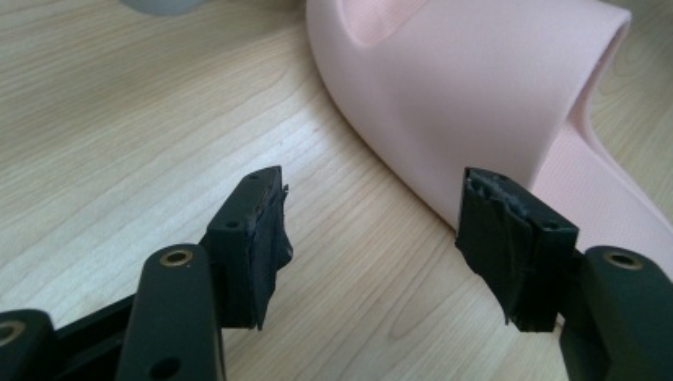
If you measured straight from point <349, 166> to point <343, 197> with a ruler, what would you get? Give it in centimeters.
1.7
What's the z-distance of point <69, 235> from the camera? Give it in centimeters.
13.3
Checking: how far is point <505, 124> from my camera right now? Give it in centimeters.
13.3
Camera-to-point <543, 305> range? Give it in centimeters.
7.6
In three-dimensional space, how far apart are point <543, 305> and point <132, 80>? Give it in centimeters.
17.7
